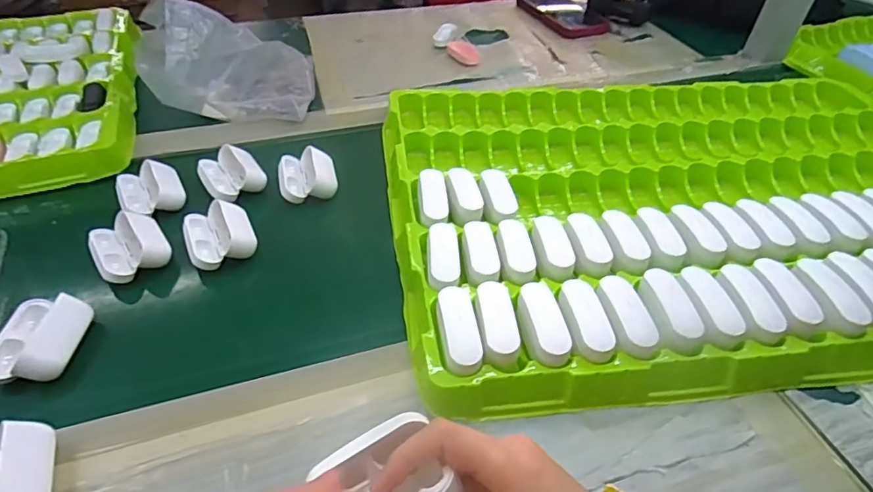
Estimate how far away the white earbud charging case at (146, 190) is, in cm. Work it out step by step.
Edge pixels: (115, 186), (183, 187)
Actual span ≈ 6.4 cm
Apparent span = sqrt((183 - 115)^2 + (187 - 186)^2) = 68 px
Focal length ≈ 520 px
Depth = focal length * actual span / apparent span = 520 * 6.4 / 68 = 48.9 cm
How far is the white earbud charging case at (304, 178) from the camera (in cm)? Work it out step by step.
Edge pixels: (277, 173), (336, 173)
Actual span ≈ 5.8 cm
Apparent span = 336 - 277 = 59 px
Depth = focal length * actual span / apparent span = 520 * 5.8 / 59 = 51.1 cm
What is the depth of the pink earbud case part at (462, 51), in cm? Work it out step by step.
Edge pixels: (447, 44), (480, 61)
Actual span ≈ 5.1 cm
Apparent span = sqrt((480 - 447)^2 + (61 - 44)^2) = 37 px
Depth = focal length * actual span / apparent span = 520 * 5.1 / 37 = 71.7 cm
